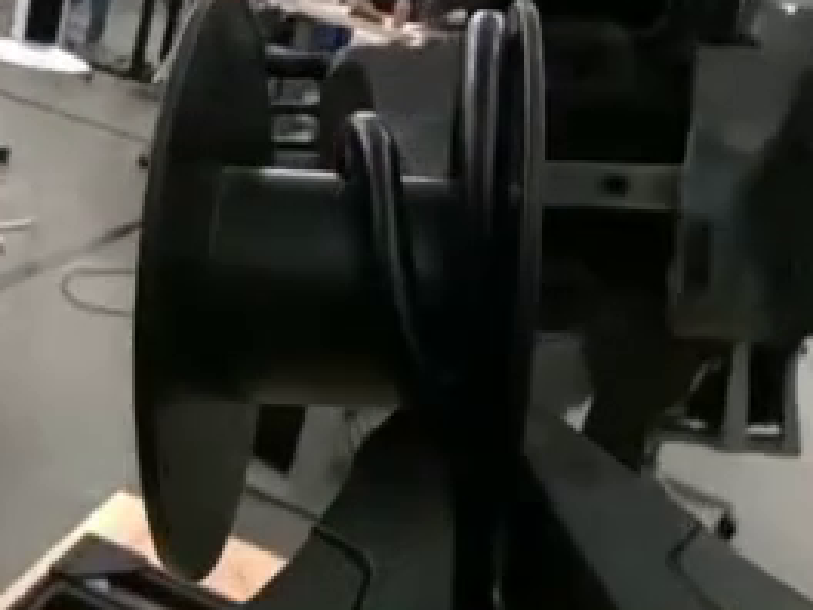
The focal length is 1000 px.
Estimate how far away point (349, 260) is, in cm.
10.8
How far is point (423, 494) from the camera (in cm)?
8.1
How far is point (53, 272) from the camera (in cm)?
371.1
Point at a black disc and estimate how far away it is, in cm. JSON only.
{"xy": [173, 377], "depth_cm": 10.8}
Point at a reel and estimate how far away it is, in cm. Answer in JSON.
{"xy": [340, 284], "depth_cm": 10.7}
